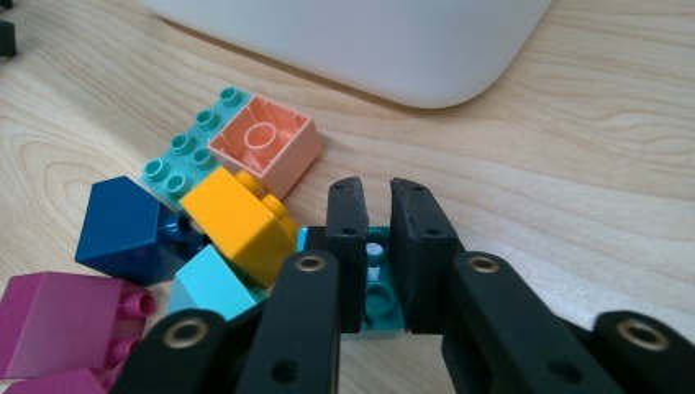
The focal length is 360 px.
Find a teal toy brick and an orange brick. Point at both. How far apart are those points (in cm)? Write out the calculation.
Teal toy brick: pixel (377, 304), depth ≈ 9.1 cm
Orange brick: pixel (240, 222), depth ≈ 11.1 cm
Gap in the image plane ≈ 4.6 cm
Depth gap = 11.1 - 9.1 = 2.0 cm
Straight-line distance = √(gap in the image plane² + depth gap²) = √(4.6² + 2.0²) = 5.0 cm
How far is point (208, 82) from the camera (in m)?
0.198
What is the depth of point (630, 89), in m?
0.148
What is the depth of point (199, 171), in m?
0.153
